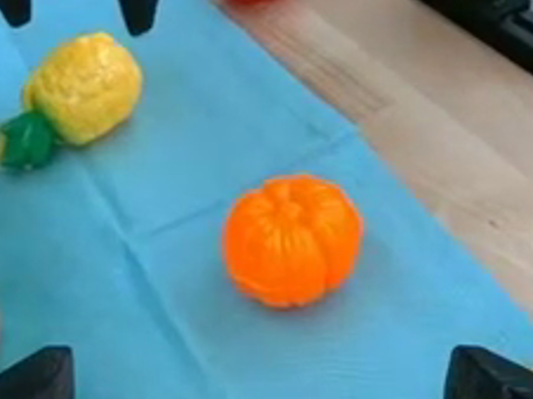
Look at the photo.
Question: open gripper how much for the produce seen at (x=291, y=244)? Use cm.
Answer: Approx. 5.0 centimeters

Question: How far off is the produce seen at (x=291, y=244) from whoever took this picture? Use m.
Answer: Approx. 0.273 meters

